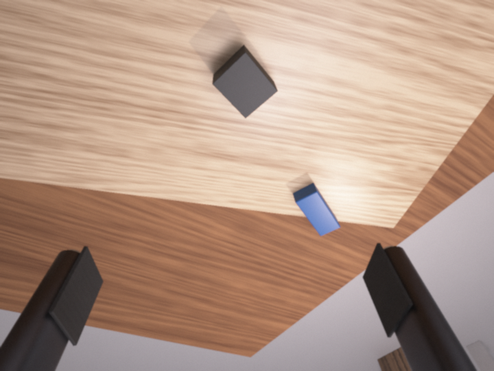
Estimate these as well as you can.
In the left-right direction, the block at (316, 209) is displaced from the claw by 11 centimeters to the right.
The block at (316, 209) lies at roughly 39 centimeters from the camera.
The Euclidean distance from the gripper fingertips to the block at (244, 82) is 20 centimeters.
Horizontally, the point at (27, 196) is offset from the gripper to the left.
